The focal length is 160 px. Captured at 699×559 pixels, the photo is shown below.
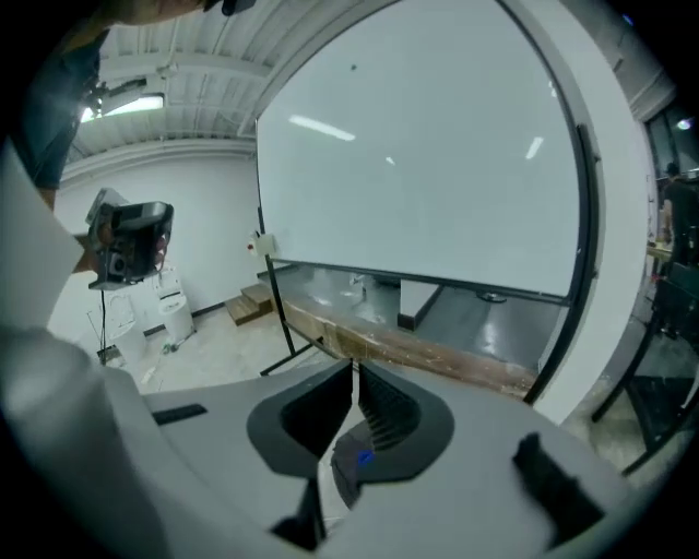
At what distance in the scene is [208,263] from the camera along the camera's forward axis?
2.061 m

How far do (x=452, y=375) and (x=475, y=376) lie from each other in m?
0.111

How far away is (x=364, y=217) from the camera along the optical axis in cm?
41.2

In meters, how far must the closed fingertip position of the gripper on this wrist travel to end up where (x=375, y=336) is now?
0.954

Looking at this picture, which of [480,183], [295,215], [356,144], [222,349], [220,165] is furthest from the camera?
[220,165]

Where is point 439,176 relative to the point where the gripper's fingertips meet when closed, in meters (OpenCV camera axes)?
(0.175, -0.254, 0.162)

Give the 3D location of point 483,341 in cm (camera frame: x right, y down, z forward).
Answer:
(77.7, 37.0, 80.1)

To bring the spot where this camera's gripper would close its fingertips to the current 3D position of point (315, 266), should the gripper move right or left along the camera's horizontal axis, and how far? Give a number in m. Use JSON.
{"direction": "left", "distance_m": 0.140}

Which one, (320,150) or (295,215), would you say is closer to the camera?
(320,150)

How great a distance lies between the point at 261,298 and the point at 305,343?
3.474ft

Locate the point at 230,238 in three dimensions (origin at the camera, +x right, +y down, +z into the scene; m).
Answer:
(-2.005, -0.671, 2.290)

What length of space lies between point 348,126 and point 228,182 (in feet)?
9.588

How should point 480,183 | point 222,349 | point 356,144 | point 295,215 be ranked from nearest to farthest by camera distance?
point 480,183
point 356,144
point 295,215
point 222,349

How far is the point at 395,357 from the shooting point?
0.873 m

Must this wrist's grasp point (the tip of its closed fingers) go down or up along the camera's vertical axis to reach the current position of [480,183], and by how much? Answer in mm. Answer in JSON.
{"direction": "up", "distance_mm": 224}

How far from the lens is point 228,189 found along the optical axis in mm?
2116

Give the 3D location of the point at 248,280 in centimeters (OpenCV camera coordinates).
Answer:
(-183.7, 1.0, 259.4)

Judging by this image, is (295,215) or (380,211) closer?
(380,211)

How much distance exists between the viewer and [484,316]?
1.036m

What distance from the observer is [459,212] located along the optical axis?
267 mm

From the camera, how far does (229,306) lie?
2078 millimetres

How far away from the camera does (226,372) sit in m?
1.025

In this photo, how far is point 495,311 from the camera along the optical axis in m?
1.057

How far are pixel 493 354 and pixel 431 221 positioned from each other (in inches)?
34.71

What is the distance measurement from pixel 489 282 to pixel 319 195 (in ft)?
1.701

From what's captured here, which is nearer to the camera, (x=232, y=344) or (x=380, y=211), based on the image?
(x=380, y=211)

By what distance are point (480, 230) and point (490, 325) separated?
3.476 ft
